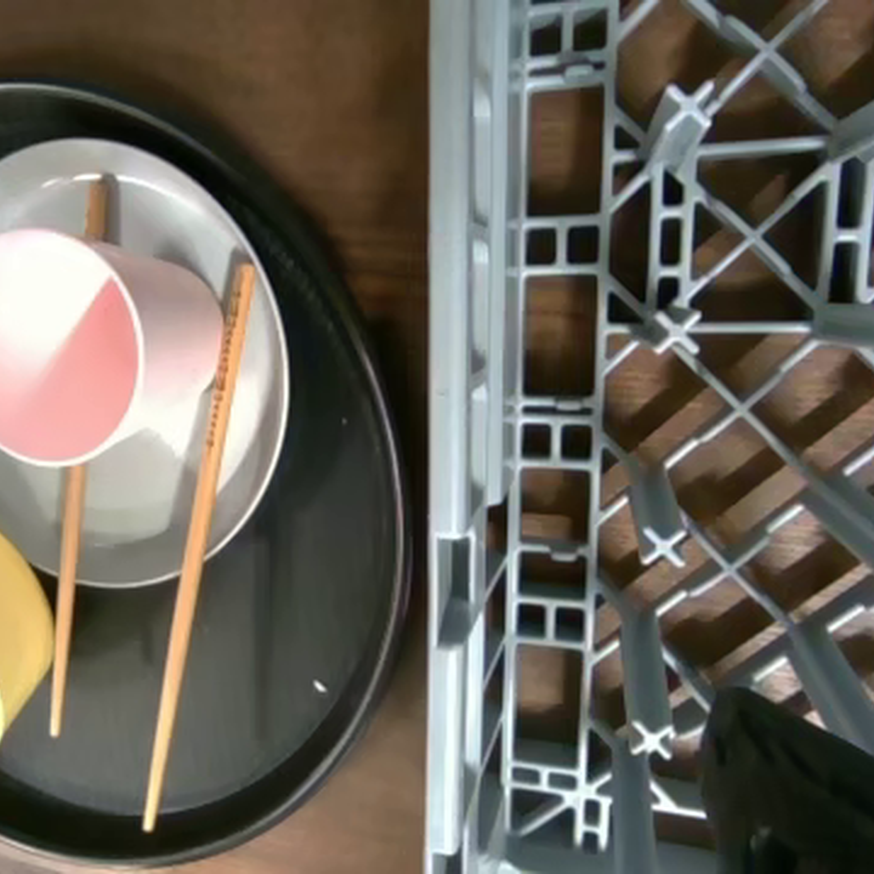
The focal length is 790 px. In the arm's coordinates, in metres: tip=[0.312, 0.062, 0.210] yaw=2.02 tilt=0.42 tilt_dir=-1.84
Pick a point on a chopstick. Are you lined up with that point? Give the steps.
Chopstick: at (243, 280)
Spot straight below the gripper: (468, 500)
Gap right in the picture ≈ -0.100 m
Gap up in the picture ≈ 0.060 m
Picture right, in the arm's axes = (cos(yaw), sin(yaw)) = (cos(2.02), sin(2.02)) = (-0.434, 0.901)
Picture up, in the arm's axes = (-sin(yaw), cos(yaw)) = (-0.901, -0.434)
Move = gap right × picture right + gap up × picture up = -0.100 × (-0.434, 0.901) + 0.060 × (-0.901, -0.434) = (-0.011, -0.116) m
Target = tip + move = (0.312, 0.062) + (-0.011, -0.116) = (0.301, -0.054) m
Length of the move = √((-0.011)² + (-0.116)²) = 0.117 m
Lined up (within 0.02 m)? 0.117 ≥ 0.02, so no
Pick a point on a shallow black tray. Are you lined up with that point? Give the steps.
Shallow black tray: at (304, 603)
Spot straight below the gripper: (468, 500)
Gap right in the picture ≈ -0.082 m
Gap up in the picture ≈ -0.075 m
Picture right, in the arm's axes = (cos(yaw), sin(yaw)) = (cos(2.02), sin(2.02)) = (-0.434, 0.901)
Picture up, in the arm's axes = (-sin(yaw), cos(yaw)) = (-0.901, -0.434)
Move = gap right × picture right + gap up × picture up = -0.082 × (-0.434, 0.901) + (-0.075) × (-0.901, -0.434) = (0.103, -0.041) m
Target = tip + move = (0.312, 0.062) + (0.103, -0.041) = (0.415, 0.021) m
Length of the move = √(0.103² + (-0.041)²) = 0.111 m
Lined up (within 0.02 m)? 0.111 ≥ 0.02, so no
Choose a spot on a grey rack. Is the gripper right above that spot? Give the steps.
Grey rack: at (579, 829)
Spot straight below the gripper: (468, 500)
Gap right in the picture ≈ 0.035 m
Gap up in the picture ≈ -0.147 m
Picture right, in the arm's axes = (cos(yaw), sin(yaw)) = (cos(2.02), sin(2.02)) = (-0.434, 0.901)
Picture up, in the arm's axes = (-sin(yaw), cos(yaw)) = (-0.901, -0.434)
Move = gap right × picture right + gap up × picture up = 0.035 × (-0.434, 0.901) + (-0.147) × (-0.901, -0.434) = (0.117, 0.095) m
Target = tip + move = (0.312, 0.062) + (0.117, 0.095) = (0.429, 0.157) m
Length of the move = √(0.117² + 0.095²) = 0.151 m
Lined up (within 0.02 m)? 0.151 ≥ 0.02, so no
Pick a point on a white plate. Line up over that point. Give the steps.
White plate: at (168, 222)
Spot straight below the gripper: (468, 500)
Gap right in the picture ≈ -0.139 m
Gap up in the picture ≈ 0.085 m
Picture right, in the arm's axes = (cos(yaw), sin(yaw)) = (cos(2.02), sin(2.02)) = (-0.434, 0.901)
Picture up, in the arm's axes = (-sin(yaw), cos(yaw)) = (-0.901, -0.434)
Move = gap right × picture right + gap up × picture up = -0.139 × (-0.434, 0.901) + 0.085 × (-0.901, -0.434) = (-0.016, -0.162) m
Target = tip + move = (0.312, 0.062) + (-0.016, -0.162) = (0.296, -0.100) m
Length of the move = √((-0.016)² + (-0.162)²) = 0.163 m
Lined up to begin with (within 0.02 m)? 0.163 ≥ 0.02, so no
